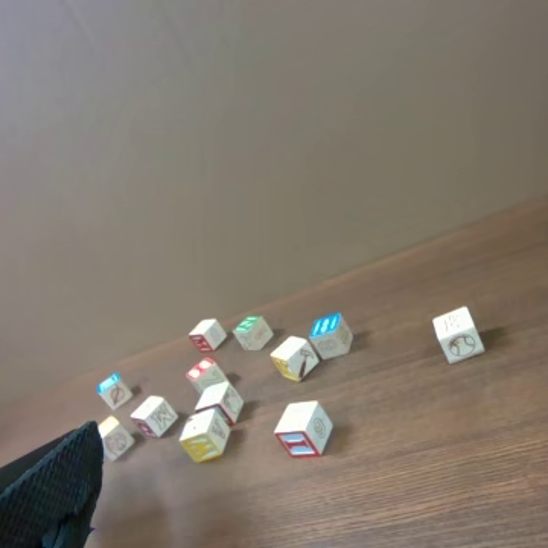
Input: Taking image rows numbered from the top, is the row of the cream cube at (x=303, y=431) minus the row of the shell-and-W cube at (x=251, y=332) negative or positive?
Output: positive
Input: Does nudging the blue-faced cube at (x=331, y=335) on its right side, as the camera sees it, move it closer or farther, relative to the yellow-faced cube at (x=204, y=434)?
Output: closer
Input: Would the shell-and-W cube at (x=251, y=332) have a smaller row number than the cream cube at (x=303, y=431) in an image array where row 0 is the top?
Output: yes
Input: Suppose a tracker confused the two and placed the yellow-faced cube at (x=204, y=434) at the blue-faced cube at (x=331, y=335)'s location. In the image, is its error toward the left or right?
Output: right
